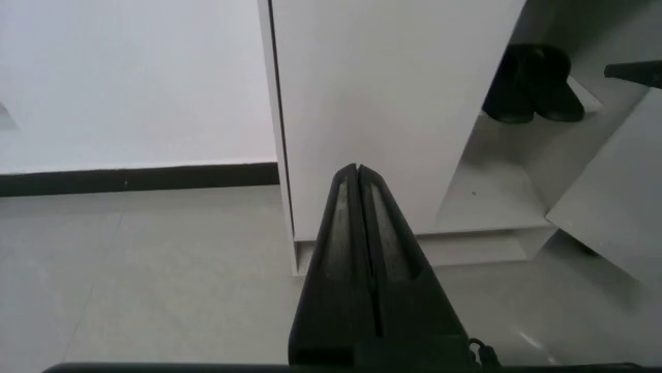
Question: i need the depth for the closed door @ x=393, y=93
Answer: 16.8 inches.

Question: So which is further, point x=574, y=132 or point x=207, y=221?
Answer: Point x=207, y=221.

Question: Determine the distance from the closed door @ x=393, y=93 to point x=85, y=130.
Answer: 28.4 inches.

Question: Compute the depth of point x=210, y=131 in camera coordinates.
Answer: 31.3 inches.

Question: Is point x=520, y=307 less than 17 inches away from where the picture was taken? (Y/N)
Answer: N.

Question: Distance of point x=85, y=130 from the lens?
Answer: 29.9 inches.

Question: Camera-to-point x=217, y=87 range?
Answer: 28.3 inches.

